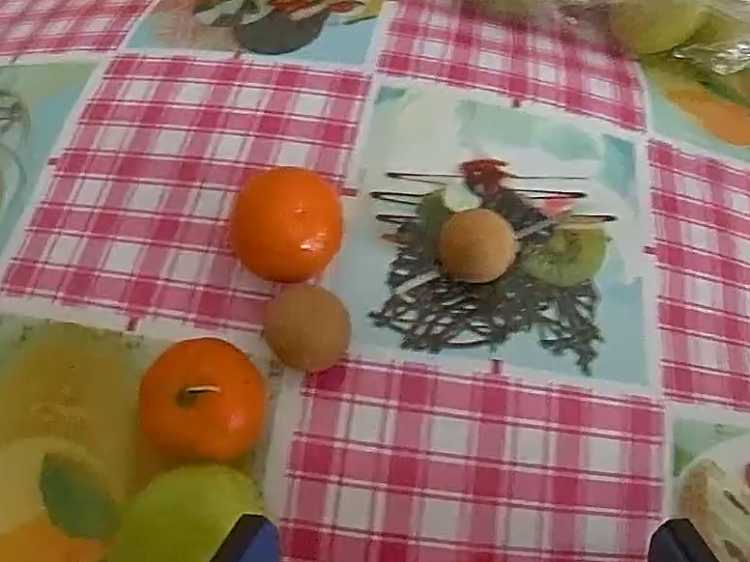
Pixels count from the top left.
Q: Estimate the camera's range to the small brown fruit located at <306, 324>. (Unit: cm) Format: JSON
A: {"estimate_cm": 16.8}
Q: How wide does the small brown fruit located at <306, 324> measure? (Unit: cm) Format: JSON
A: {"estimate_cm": 2.6}
